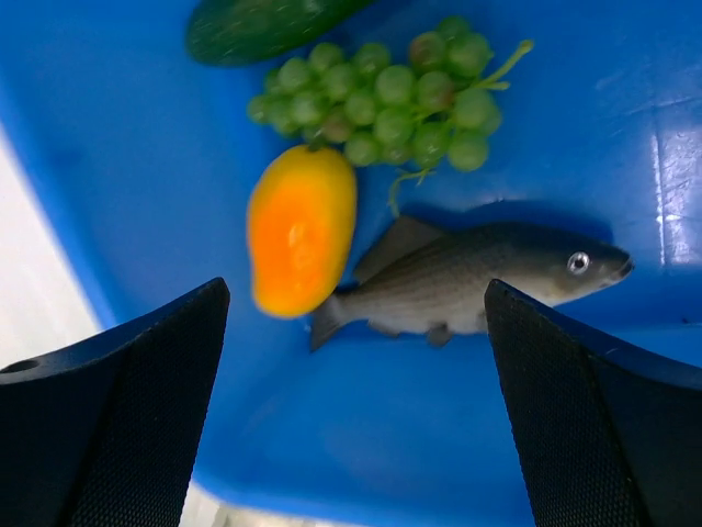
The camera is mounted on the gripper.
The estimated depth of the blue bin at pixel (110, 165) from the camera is 22 cm.
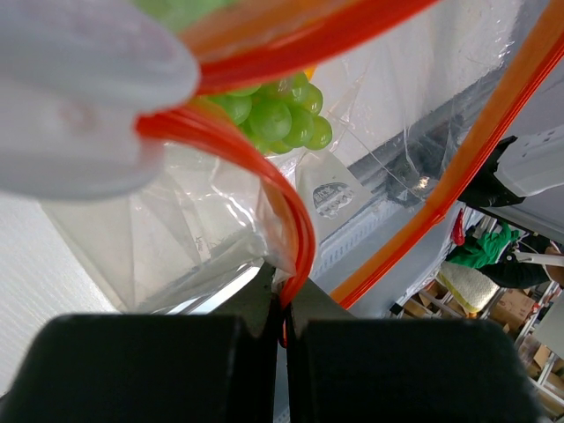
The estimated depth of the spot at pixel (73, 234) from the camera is 21 cm.
